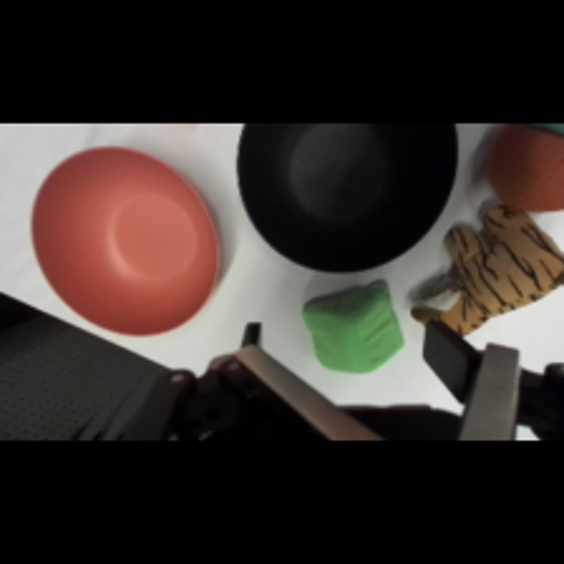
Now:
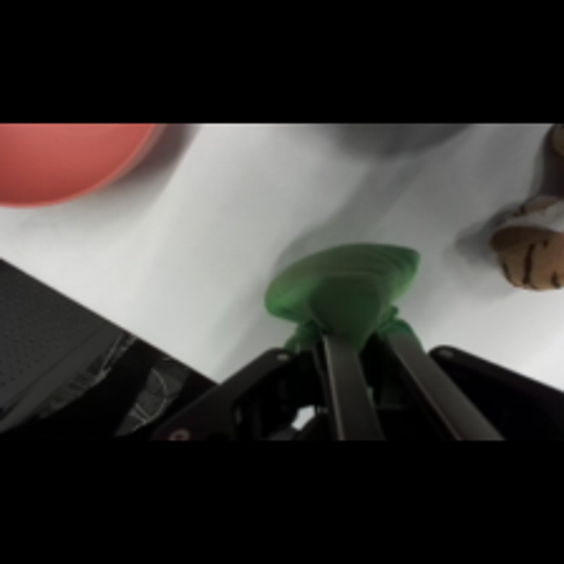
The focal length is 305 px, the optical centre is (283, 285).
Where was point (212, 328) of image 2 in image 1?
hidden
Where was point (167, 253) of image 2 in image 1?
[218, 333]
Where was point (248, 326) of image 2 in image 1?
hidden
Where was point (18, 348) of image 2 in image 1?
[103, 382]
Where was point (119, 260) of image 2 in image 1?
[191, 340]
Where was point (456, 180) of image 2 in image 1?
[389, 271]
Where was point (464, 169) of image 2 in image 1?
[393, 265]
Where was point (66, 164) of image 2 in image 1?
[161, 298]
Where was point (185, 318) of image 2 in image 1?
hidden
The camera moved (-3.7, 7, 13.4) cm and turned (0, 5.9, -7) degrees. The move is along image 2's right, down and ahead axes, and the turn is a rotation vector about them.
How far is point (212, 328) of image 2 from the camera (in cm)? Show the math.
Same point in image 1: hidden, so can't triangulate
Depth ≈ 24.0 cm
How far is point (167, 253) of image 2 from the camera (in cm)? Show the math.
Same point in image 1: (218, 333)
Lens distortion: small
With the camera's turn undone = (218, 333) rotated by (0, -5.9, 7) degrees = (179, 324)
Shift in y = 324 - 253 = 71 px
Pixels from centre = 324 - 285 = 39 px
Depth = (focal length * move down - pixels from centre * move ahead) / shift = (305 * 7 - 39 * 13.4) / 71 = (2135 - 522.6) / 71 = 1612.4 / 71 = 22.7 cm
